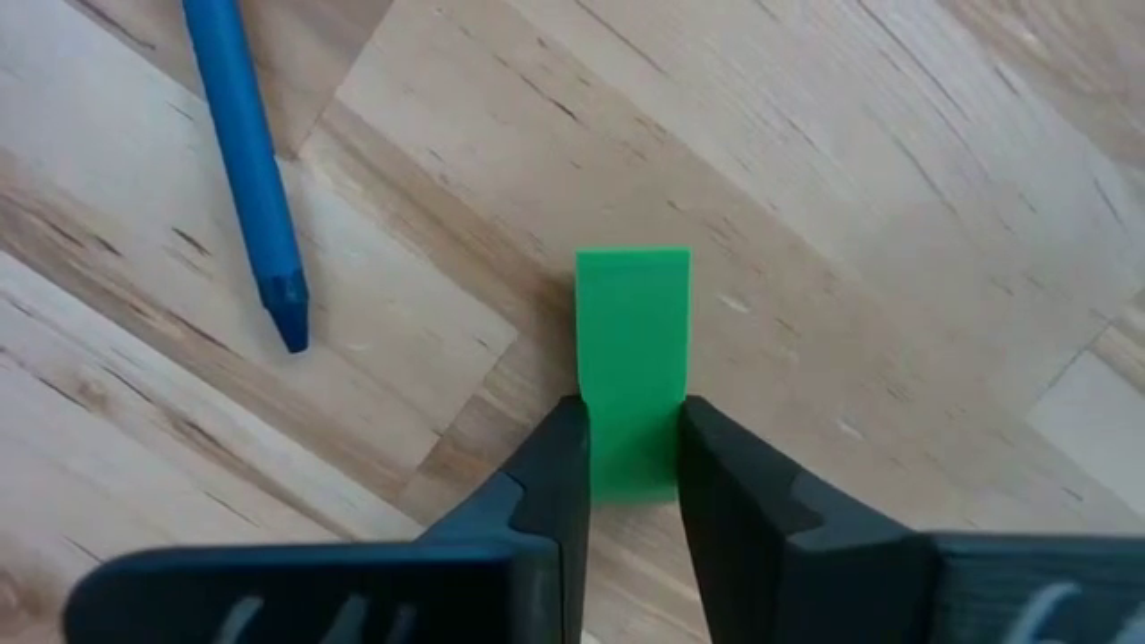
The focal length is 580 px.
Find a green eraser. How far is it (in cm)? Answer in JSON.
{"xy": [630, 349], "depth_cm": 9.1}
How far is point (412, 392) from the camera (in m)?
0.100
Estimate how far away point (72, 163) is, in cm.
9.0
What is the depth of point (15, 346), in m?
0.096
